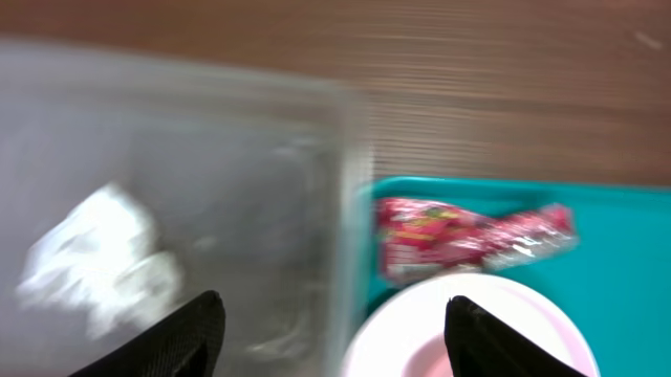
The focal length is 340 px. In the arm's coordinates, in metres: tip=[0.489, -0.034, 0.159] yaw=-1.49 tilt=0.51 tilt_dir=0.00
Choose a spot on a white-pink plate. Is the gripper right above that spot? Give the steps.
White-pink plate: pixel (396, 347)
Spot straight below the gripper: (325, 246)
Gap right in the picture ≈ 0.052 m
Gap up in the picture ≈ -0.071 m
Picture right, in the arm's axes = (cos(yaw), sin(yaw)) = (cos(-1.49), sin(-1.49)) = (0.081, -0.997)
Picture up, in the arm's axes = (-sin(yaw), cos(yaw)) = (0.997, 0.081)
Move = gap right · picture right + gap up · picture up = 0.052 · (0.081, -0.997) + (-0.071) · (0.997, 0.081) = (-0.067, -0.058) m
Goal = tip + move = (0.489, -0.034) + (-0.067, -0.058) = (0.422, -0.092) m
Length of the move = √((-0.067)² + (-0.058)²) = 0.089 m
Lined up (within 0.02 m)? 0.089 ≥ 0.02, so no
